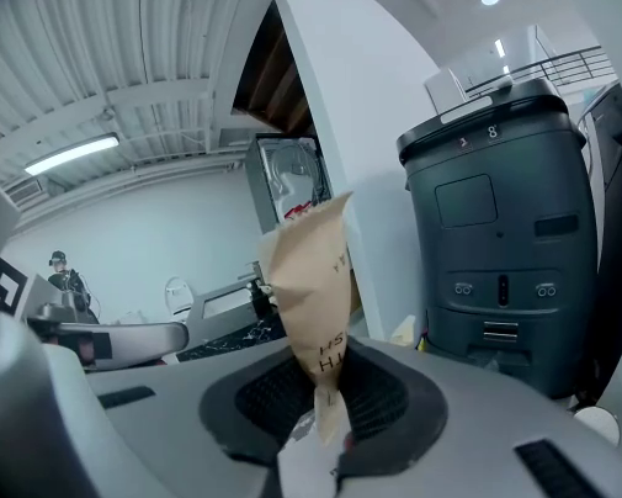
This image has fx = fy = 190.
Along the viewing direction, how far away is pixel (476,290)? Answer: ~40.7 cm
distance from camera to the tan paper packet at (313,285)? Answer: ~7.3 cm
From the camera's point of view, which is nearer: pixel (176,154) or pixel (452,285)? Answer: pixel (452,285)
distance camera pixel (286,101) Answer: ~170.0 cm
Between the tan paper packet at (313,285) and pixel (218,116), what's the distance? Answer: ~255.1 cm
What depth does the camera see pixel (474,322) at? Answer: ~42.0 cm
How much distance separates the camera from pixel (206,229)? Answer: ~276.0 cm
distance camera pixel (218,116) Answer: ~178.2 cm
